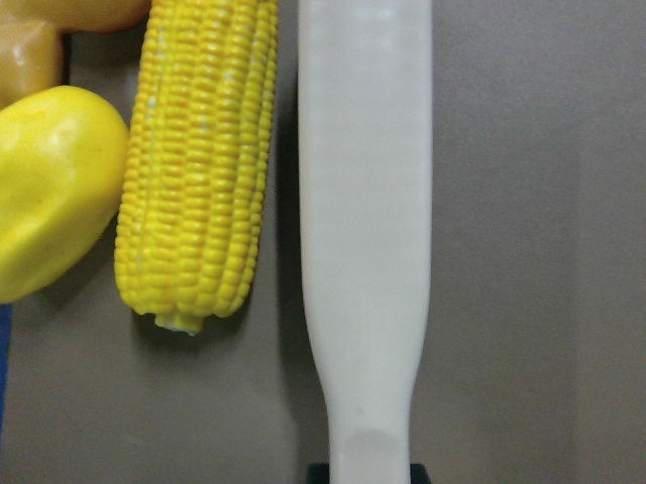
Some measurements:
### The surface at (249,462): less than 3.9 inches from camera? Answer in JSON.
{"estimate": false}

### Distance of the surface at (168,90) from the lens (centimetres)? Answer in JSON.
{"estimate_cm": 15.5}

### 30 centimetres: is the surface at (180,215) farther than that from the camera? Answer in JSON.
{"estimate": false}

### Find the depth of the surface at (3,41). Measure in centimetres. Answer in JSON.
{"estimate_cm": 17.8}

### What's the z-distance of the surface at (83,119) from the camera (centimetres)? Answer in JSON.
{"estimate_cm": 16.7}

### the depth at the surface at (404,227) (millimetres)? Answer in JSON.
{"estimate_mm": 107}

